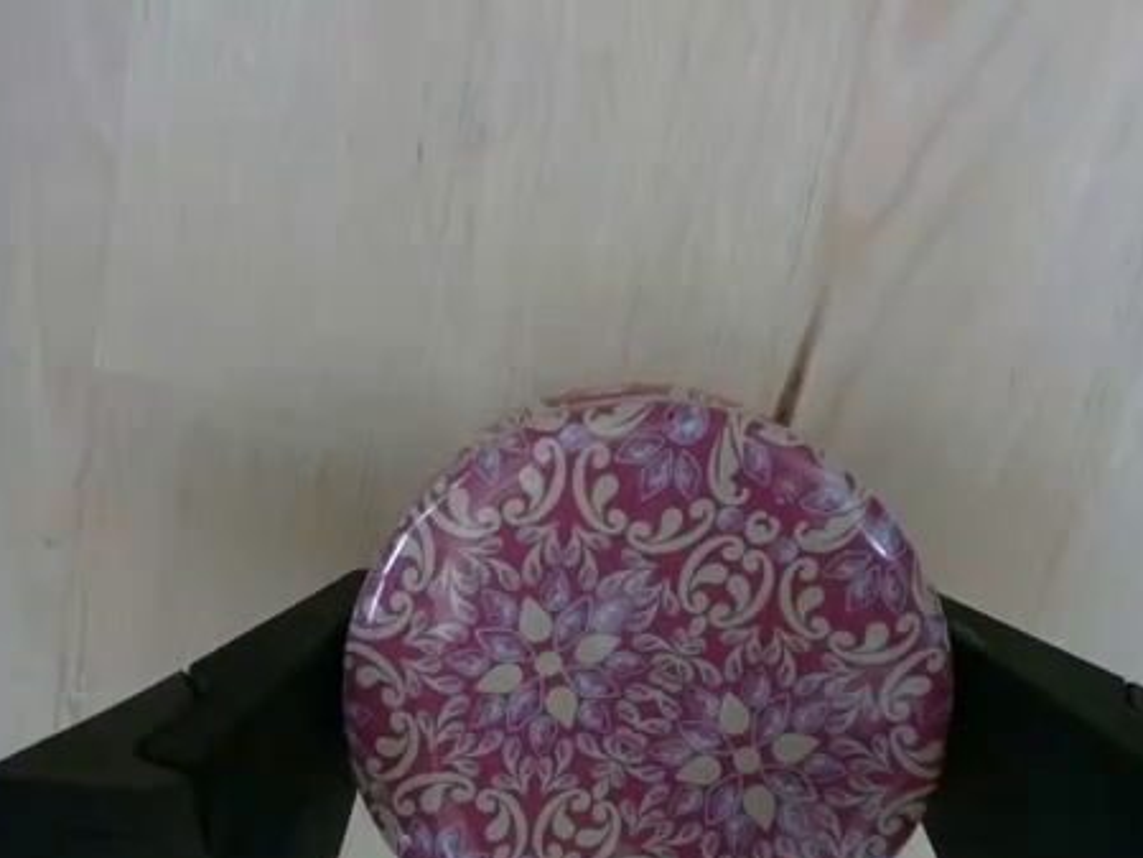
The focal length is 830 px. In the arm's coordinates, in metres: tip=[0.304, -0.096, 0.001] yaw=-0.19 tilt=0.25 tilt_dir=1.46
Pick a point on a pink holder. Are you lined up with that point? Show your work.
Pink holder: pixel (647, 647)
Spot straight below the gripper: (623, 611)
Error right in the picture ≈ 0.000 m
Error up in the picture ≈ 0.004 m
Picture right, in the arm's axes = (cos(yaw), sin(yaw)) = (cos(-0.19), sin(-0.19)) = (0.982, -0.189)
Picture up, in the arm's axes = (-sin(yaw), cos(yaw)) = (0.189, 0.982)
Move = error right × picture right + error up × picture up = 0.000 × (0.982, -0.189) + 0.004 × (0.189, 0.982) = (0.001, 0.004) m
Target = tip + move = (0.304, -0.096) + (0.001, 0.004) = (0.305, -0.092) m
Distance to move = √(0.001² + 0.004²) = 0.004 m
Lined up (within 0.02 m)? 0.004 < 0.02, so yes
